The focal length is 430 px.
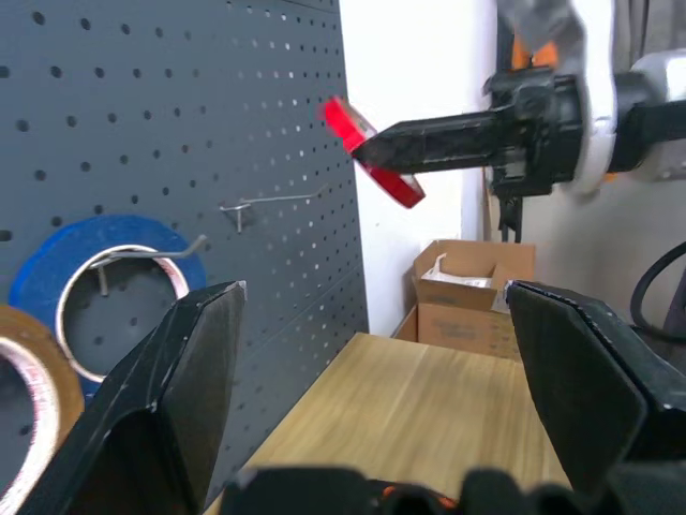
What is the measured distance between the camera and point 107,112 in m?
0.234

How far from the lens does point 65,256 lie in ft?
0.672

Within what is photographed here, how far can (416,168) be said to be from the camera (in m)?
0.209

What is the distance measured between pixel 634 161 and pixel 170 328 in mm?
210

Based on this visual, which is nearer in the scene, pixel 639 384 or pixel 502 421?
pixel 639 384

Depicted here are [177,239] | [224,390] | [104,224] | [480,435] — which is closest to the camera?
[224,390]

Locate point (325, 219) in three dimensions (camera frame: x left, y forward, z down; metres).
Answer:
(0.016, 0.458, -0.044)

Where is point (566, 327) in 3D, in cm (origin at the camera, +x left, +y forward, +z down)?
(-4.3, 8.0, 1.3)

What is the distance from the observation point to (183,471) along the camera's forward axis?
67mm

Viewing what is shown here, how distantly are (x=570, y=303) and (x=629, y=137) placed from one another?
0.479 feet

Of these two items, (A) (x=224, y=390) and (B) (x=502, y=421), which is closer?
(A) (x=224, y=390)

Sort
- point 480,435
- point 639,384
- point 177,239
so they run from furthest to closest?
point 480,435
point 177,239
point 639,384

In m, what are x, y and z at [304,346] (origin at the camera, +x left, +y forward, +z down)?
(0.038, 0.449, 0.091)

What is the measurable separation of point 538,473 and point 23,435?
35.0 cm

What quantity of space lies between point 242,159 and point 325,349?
248mm

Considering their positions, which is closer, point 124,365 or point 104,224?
point 124,365

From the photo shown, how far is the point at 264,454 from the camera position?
38.2 centimetres

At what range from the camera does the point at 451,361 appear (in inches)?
19.27

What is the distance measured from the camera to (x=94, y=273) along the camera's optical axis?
232 millimetres

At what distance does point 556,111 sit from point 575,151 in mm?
20

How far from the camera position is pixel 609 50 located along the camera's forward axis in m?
0.178

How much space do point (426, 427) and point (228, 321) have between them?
0.348 metres

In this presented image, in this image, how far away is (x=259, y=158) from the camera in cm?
35.2
